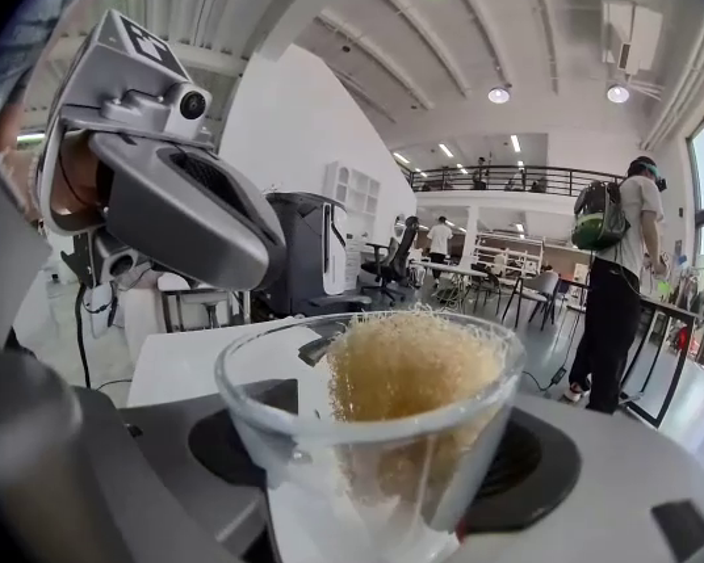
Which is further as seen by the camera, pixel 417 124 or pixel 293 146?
pixel 417 124

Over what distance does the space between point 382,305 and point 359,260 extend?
3.026 ft

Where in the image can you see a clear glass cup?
[283,429]

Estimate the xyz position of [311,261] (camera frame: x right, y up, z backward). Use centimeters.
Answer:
(-31.4, 15.3, -154.9)

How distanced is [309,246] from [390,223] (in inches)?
110.68

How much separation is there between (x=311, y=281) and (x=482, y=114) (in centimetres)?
719.5

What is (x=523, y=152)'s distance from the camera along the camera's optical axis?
184.19 inches

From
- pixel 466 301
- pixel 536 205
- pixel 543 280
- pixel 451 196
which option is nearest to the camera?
pixel 543 280

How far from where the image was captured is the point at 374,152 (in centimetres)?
325.8

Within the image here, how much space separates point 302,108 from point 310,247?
2.272 m

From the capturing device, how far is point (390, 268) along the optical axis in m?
2.342

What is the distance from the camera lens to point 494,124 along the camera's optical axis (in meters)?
4.142

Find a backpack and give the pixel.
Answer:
[598,217]

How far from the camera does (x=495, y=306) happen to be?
2.811m

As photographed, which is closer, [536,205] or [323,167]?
[323,167]

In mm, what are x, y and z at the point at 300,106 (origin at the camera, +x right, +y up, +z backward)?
(-771, 2373, -2191)

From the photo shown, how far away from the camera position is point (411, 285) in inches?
140.57

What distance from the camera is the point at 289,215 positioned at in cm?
140.6

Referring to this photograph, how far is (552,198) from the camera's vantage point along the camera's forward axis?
333.3cm
